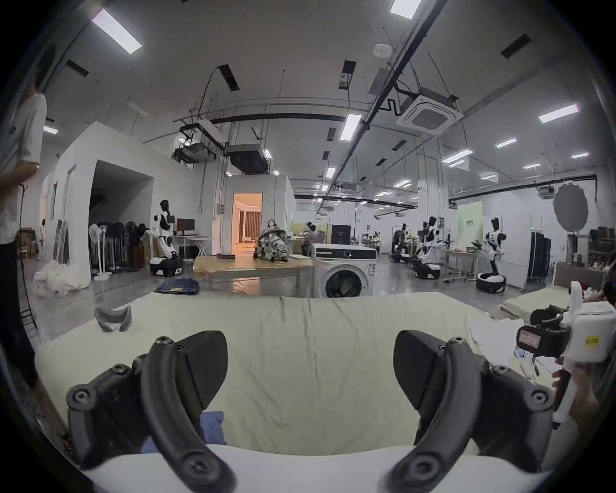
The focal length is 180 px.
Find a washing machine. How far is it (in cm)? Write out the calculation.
Position in the image: (347, 276)
Endpoints: (314, 270), (375, 270)
Size in pixels = 375 - 314 = 61 px
True size ≈ 57.9 cm
Distance from the camera = focal length * true size / size in pixels = 180 * 57.9 / 61 = 170.9 cm
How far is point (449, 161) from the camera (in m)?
4.04
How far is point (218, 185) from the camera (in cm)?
576.7
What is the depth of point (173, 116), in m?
4.04
